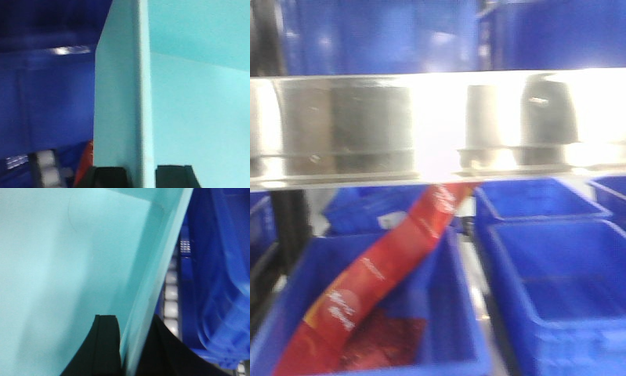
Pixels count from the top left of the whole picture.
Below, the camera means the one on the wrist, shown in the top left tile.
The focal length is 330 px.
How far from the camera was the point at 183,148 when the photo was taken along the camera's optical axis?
21.9cm

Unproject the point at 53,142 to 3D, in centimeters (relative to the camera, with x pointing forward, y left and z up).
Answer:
(49.9, 10.8, -7.3)

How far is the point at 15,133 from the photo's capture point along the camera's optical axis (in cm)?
46.4

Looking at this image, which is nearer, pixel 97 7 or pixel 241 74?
pixel 241 74

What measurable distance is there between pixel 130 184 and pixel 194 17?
0.16 meters

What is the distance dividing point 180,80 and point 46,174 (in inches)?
14.24

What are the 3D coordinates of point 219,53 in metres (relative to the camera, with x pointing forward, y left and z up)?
(0.256, -0.074, 0.032)

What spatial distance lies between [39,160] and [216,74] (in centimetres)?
36.9

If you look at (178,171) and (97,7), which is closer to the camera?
(178,171)

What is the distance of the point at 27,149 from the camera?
0.49 m

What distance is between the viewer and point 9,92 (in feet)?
1.33

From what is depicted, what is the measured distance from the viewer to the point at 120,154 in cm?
14.3

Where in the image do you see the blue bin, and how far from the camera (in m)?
(234, 114), 0.250 m

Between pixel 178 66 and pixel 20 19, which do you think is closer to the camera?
pixel 178 66

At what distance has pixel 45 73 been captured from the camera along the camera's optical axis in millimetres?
401

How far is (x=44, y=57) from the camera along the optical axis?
1.262 ft

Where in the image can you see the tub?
(9,61)

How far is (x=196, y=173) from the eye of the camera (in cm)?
22.7

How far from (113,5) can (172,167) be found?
0.15 m
